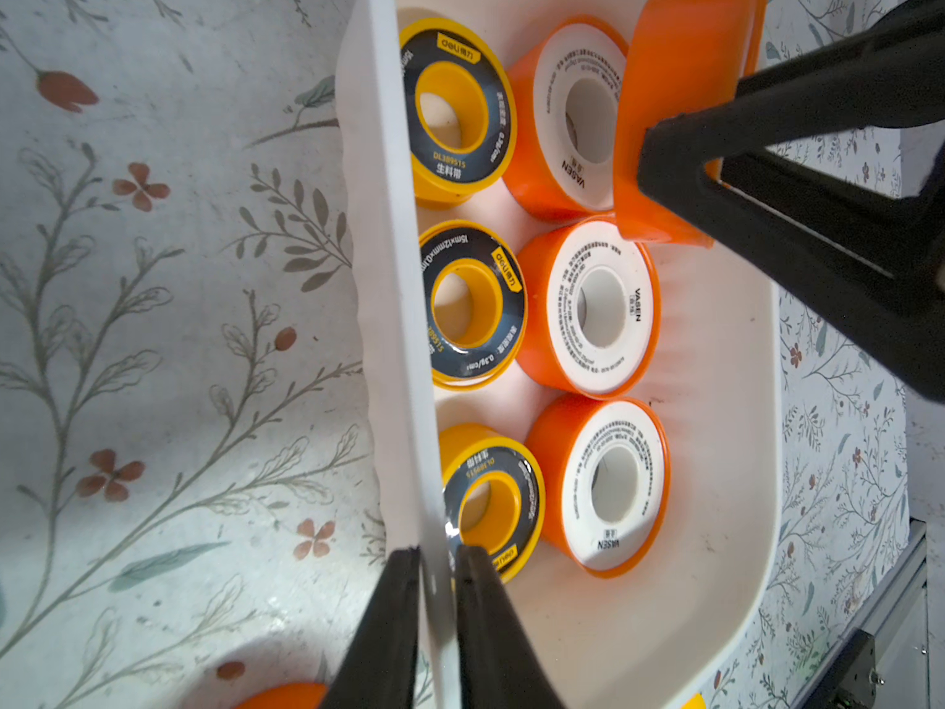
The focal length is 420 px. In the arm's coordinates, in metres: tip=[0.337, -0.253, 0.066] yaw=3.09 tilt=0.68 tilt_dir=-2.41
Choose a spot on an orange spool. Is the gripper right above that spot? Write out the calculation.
Orange spool: pixel (599, 444)
Where the gripper would land: (367, 486)
Error right in the picture ≈ 0.084 m
Error up in the picture ≈ 0.009 m
Picture right, in the arm's axes = (cos(yaw), sin(yaw)) = (cos(3.09), sin(3.09)) = (-0.999, 0.052)
Picture up, in the arm's axes = (-sin(yaw), cos(yaw)) = (-0.052, -0.999)
Move = error right × picture right + error up × picture up = 0.084 × (-0.999, 0.052) + 0.009 × (-0.052, -0.999) = (-0.084, -0.005) m
New position = tip + move = (0.337, -0.253) + (-0.084, -0.005) = (0.253, -0.258) m
Distance to move = √((-0.084)² + (-0.005)²) = 0.084 m
Lined up (within 0.02 m)? 0.084 ≥ 0.02, so no
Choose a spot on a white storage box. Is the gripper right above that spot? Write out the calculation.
White storage box: pixel (633, 638)
Where the gripper would land: (367, 486)
Error right in the picture ≈ 0.087 m
Error up in the picture ≈ -0.056 m
Picture right, in the arm's axes = (cos(yaw), sin(yaw)) = (cos(3.09), sin(3.09)) = (-0.999, 0.052)
Picture up, in the arm's axes = (-sin(yaw), cos(yaw)) = (-0.052, -0.999)
Move = error right × picture right + error up × picture up = 0.087 × (-0.999, 0.052) + (-0.056) × (-0.052, -0.999) = (-0.084, 0.060) m
New position = tip + move = (0.337, -0.253) + (-0.084, 0.060) = (0.253, -0.193) m
Distance to move = √((-0.084)² + 0.060²) = 0.103 m
Lined up (within 0.02 m)? 0.103 ≥ 0.02, so no
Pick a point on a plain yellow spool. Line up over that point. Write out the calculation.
Plain yellow spool: pixel (451, 63)
Where the gripper would land: (367, 486)
Error right in the picture ≈ 0.018 m
Error up in the picture ≈ 0.129 m
Picture right, in the arm's axes = (cos(yaw), sin(yaw)) = (cos(3.09), sin(3.09)) = (-0.999, 0.052)
Picture up, in the arm's axes = (-sin(yaw), cos(yaw)) = (-0.052, -0.999)
Move = error right × picture right + error up × picture up = 0.018 × (-0.999, 0.052) + 0.129 × (-0.052, -0.999) = (-0.025, -0.128) m
New position = tip + move = (0.337, -0.253) + (-0.025, -0.128) = (0.312, -0.381) m
Distance to move = √((-0.025)² + (-0.128)²) = 0.130 m
Lined up before the move (within 0.02 m)? 0.130 ≥ 0.02, so no
